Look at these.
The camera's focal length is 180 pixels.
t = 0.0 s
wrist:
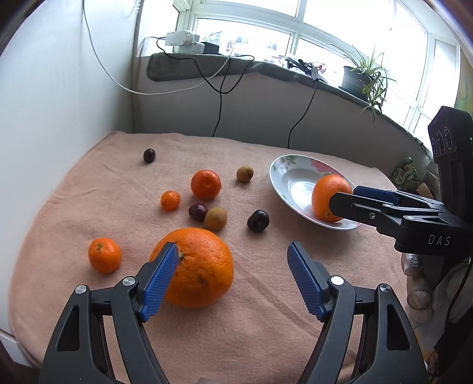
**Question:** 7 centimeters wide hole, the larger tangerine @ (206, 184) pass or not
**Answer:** yes

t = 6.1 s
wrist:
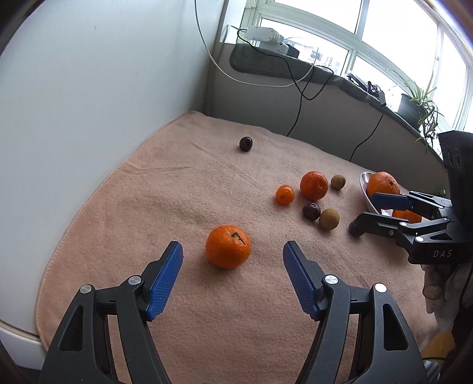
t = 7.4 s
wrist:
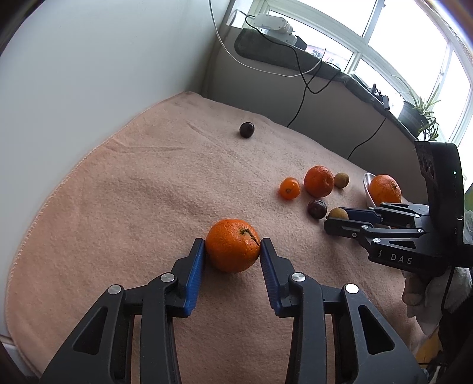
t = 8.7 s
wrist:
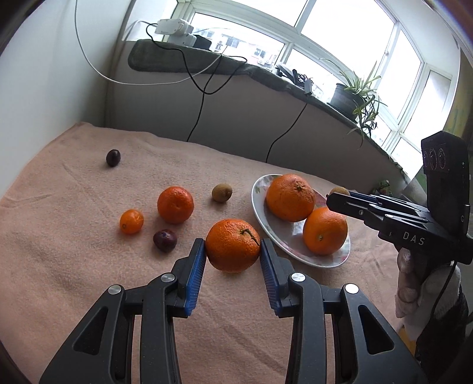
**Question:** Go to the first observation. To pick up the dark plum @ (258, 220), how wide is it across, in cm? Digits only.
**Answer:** 2.9

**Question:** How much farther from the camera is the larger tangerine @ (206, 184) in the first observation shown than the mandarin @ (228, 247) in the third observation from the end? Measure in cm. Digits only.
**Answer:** 10.1

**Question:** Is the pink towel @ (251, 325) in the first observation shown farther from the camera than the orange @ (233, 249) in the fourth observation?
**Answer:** yes

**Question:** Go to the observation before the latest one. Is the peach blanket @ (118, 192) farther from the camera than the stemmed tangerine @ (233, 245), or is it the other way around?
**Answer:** peach blanket

